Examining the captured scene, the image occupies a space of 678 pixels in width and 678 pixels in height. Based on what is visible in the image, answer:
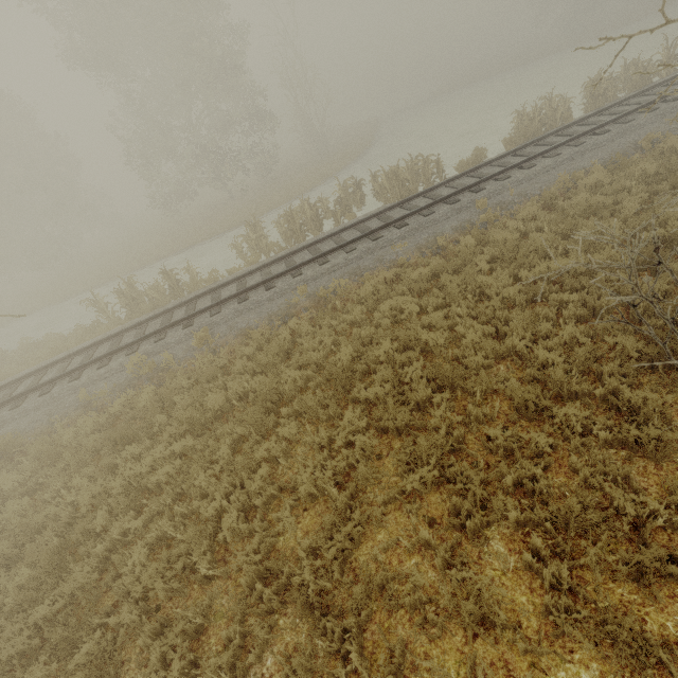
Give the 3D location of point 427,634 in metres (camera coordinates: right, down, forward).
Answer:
(0.99, 3.30, 3.79)

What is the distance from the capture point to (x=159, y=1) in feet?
72.5

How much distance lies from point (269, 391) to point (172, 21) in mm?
28237

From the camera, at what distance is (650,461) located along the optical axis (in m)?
4.35

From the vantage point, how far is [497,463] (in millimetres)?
4621

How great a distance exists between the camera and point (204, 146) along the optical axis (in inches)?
1016

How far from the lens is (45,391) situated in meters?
10.9

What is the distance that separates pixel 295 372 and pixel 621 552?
587cm

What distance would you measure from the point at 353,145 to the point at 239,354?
96.0 feet

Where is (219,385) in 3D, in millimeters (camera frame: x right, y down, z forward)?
(-2994, 1158, 8516)

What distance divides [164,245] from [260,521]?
80.9ft

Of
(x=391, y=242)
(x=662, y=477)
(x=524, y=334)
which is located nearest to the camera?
(x=662, y=477)

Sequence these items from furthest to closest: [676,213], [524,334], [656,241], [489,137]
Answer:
[489,137], [676,213], [524,334], [656,241]

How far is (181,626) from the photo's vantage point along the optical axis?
4.24m

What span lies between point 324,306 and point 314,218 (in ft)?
26.2

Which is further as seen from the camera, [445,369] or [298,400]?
[298,400]

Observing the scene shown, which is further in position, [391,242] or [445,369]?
[391,242]

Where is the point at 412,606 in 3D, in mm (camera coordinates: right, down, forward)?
(853, 3099, 3928)

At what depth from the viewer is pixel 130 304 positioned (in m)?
15.1

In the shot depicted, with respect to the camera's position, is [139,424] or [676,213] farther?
[139,424]

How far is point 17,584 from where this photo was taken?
556 centimetres
